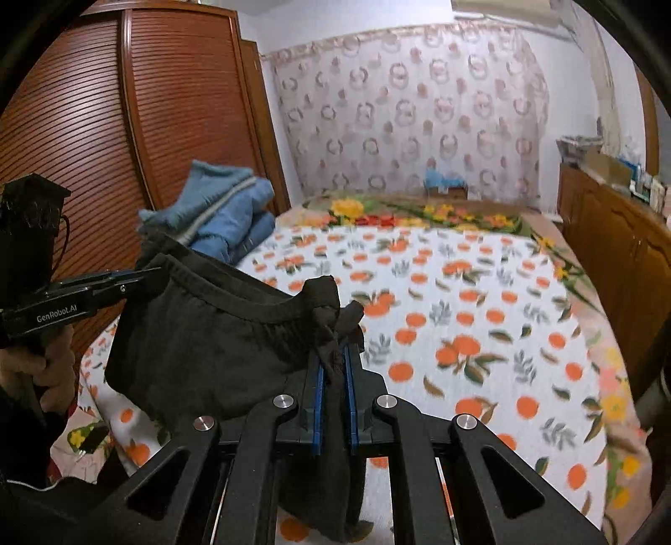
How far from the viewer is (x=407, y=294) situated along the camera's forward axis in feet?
0.943

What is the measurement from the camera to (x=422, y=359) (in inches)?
8.39

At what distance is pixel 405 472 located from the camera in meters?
0.048

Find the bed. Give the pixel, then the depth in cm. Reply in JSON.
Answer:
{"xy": [482, 335], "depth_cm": 21.9}

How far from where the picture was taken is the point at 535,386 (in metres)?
0.159

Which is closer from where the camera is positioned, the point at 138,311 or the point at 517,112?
the point at 138,311

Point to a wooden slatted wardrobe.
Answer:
(84,146)

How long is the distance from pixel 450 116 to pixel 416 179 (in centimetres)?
62.0

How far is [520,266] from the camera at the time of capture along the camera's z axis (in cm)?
29.1

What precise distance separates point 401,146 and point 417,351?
6.682 ft

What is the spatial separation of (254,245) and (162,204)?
0.680 metres

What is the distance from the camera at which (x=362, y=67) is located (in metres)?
1.504

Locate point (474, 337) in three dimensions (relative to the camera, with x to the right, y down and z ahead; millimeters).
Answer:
(133, 48, 219)

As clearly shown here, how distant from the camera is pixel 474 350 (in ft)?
0.679

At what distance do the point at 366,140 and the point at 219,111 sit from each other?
129.3cm

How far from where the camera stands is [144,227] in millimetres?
358

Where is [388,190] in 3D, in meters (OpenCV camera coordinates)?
(0.460, -0.827, 2.073)

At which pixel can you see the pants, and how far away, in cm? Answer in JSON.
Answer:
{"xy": [201, 335], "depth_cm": 15.6}

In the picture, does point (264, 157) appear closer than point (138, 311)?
No
